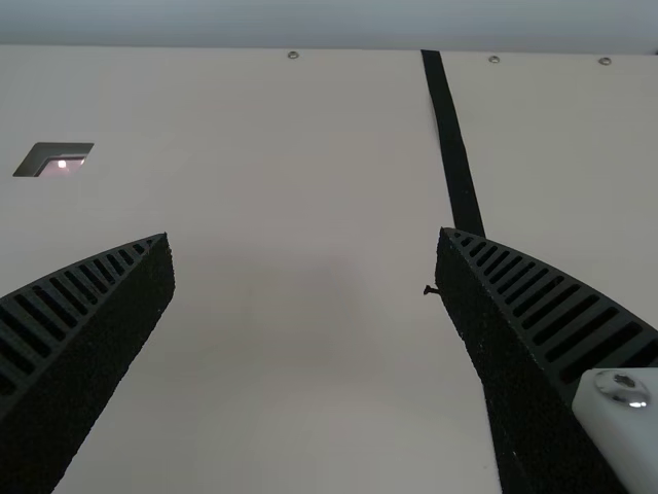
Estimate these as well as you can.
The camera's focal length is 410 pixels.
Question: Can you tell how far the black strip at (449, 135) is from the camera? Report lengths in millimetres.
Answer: Close to 419 millimetres.

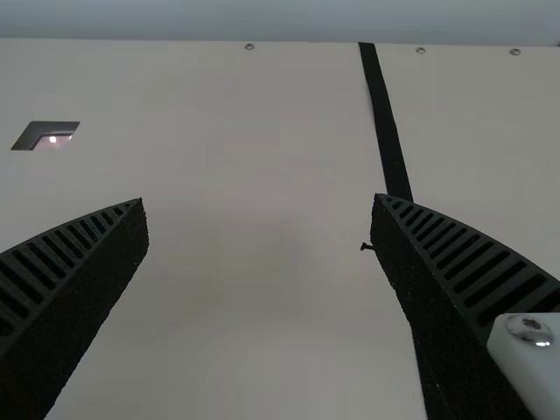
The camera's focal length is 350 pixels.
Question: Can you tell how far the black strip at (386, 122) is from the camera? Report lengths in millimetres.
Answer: Close to 410 millimetres.

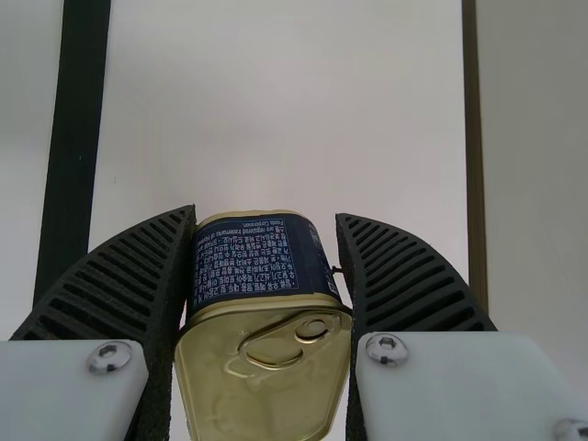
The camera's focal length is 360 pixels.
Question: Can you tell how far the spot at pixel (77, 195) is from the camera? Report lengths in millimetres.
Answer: Close to 209 millimetres.

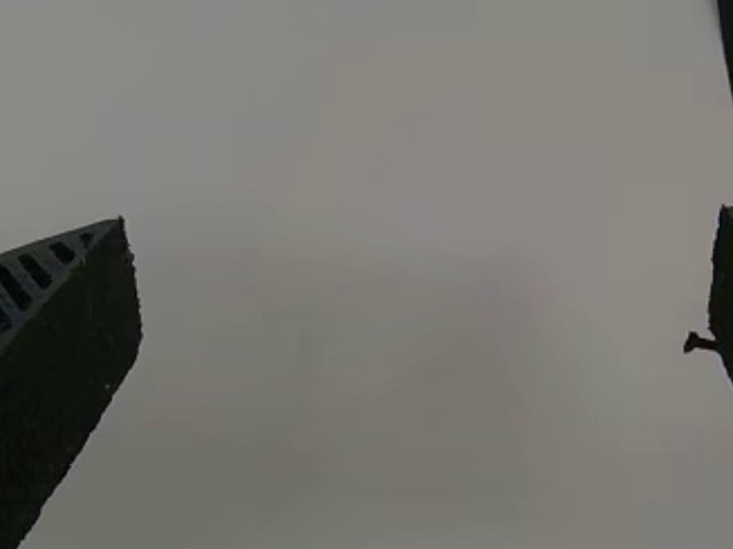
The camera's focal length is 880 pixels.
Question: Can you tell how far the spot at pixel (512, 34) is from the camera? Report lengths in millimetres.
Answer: Close to 398 millimetres.

